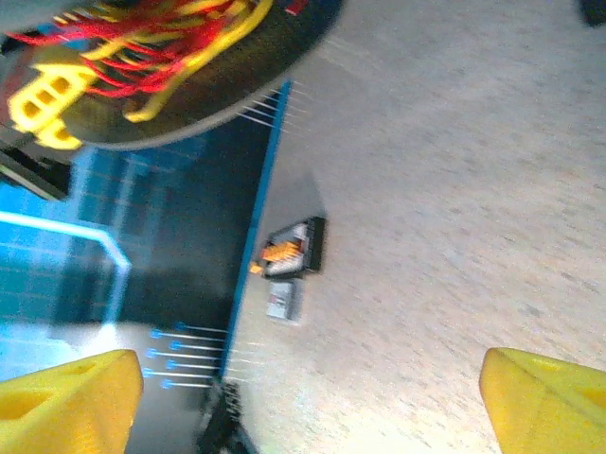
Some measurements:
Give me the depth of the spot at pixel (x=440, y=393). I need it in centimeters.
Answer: About 24.7 centimeters
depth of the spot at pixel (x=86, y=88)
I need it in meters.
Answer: About 0.232 meters
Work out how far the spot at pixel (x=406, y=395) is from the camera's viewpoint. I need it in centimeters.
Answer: About 27.4 centimeters
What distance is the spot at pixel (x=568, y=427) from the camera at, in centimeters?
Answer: About 6.4 centimeters
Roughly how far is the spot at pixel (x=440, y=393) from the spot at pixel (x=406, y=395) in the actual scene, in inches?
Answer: About 1.3 inches
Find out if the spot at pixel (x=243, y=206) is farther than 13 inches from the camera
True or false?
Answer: True
